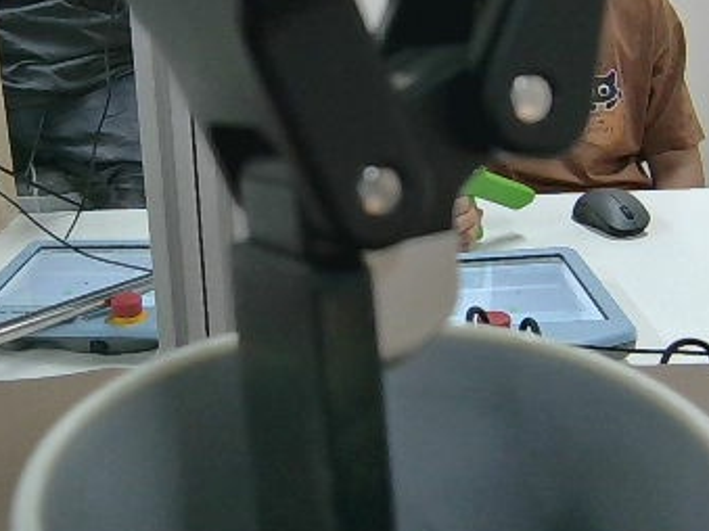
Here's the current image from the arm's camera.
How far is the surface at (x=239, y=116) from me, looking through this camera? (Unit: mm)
It's 109 mm away.
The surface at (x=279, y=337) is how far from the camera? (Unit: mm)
117 mm or so.
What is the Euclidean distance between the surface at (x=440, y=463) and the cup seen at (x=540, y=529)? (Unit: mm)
They're about 17 mm apart.
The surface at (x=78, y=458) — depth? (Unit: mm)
It's about 119 mm away.
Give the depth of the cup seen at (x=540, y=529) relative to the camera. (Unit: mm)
Its depth is about 149 mm.
